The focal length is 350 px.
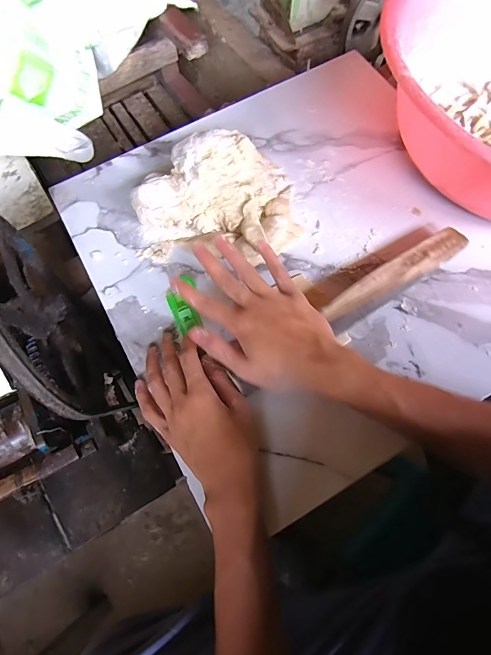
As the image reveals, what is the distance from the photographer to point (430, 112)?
0.326 m

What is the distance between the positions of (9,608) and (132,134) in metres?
1.426

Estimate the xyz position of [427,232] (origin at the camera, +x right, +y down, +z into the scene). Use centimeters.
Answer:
(22.6, -11.7, 43.4)

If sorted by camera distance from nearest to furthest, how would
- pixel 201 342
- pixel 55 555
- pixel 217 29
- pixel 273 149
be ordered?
1. pixel 201 342
2. pixel 273 149
3. pixel 55 555
4. pixel 217 29

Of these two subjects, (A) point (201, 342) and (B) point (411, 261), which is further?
(B) point (411, 261)

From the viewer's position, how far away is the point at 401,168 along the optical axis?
0.460 metres

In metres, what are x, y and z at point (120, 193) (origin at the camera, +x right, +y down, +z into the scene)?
(-0.164, -0.176, 0.459)

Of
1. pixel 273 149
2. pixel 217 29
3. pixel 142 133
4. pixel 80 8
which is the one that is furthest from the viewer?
pixel 142 133

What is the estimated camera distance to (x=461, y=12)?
1.508 ft

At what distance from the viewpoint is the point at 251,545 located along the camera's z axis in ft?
0.966

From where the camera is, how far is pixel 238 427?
322 mm

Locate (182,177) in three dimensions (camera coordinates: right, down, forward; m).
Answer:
(-0.074, -0.178, 0.414)

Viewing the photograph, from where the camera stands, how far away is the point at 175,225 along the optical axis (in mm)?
429

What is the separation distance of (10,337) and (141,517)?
3.114ft

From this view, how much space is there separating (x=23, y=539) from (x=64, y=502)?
0.071 m

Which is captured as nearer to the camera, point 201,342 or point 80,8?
point 201,342

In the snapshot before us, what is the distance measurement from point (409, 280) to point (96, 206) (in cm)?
39.1

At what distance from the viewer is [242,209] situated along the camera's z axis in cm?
41.8

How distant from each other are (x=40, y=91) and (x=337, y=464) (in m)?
0.886

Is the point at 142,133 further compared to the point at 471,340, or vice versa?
the point at 142,133

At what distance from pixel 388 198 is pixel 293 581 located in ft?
2.015

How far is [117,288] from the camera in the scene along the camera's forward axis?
0.417 m

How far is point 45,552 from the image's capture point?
521 mm
